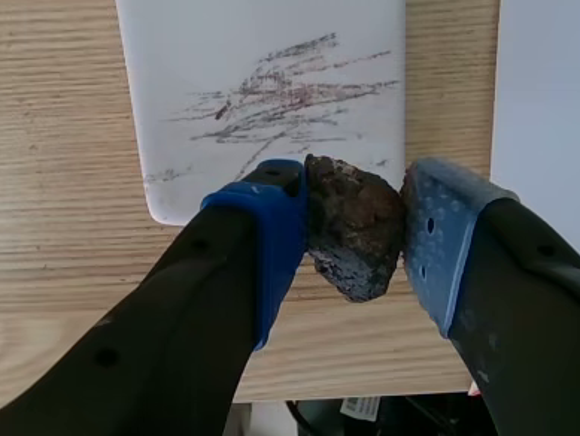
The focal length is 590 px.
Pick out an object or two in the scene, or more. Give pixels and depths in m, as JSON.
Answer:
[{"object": "dark brown mineral", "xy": [352, 242], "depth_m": 0.129}]

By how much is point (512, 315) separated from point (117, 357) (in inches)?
2.56

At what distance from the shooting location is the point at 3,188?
0.150m

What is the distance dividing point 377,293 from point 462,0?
0.069 m

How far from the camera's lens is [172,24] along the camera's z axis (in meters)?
0.120

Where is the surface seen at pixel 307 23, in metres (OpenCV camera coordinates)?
(0.004, -0.040, 0.119)

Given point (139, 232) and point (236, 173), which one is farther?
point (139, 232)

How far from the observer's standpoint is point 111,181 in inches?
5.85

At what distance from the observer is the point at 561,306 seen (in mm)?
88

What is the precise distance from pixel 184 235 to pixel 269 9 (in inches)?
1.96

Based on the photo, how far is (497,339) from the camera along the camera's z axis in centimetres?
10.7

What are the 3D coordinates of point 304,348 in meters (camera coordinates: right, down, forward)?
(0.004, 0.037, 0.170)

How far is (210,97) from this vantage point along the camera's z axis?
127mm

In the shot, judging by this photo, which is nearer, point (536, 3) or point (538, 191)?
point (536, 3)

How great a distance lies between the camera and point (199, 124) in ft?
0.425

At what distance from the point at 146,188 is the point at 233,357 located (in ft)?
0.161

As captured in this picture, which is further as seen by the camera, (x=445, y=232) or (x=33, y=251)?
(x=33, y=251)

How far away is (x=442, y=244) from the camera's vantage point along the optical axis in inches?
4.72
